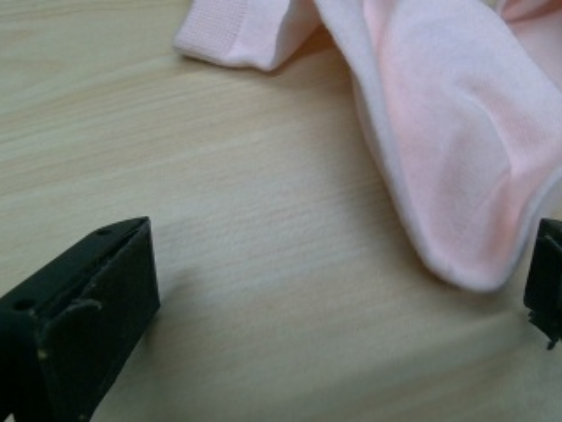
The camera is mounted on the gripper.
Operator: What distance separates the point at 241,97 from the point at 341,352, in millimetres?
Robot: around 87 millimetres
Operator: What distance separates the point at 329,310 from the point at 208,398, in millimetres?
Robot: around 36 millimetres
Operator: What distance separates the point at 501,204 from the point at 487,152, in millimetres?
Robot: around 15 millimetres
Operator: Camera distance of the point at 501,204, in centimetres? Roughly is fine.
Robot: around 10 centimetres
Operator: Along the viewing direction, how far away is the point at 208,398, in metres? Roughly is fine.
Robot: around 0.09 metres
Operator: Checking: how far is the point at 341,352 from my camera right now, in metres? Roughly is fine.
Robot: around 0.09 metres
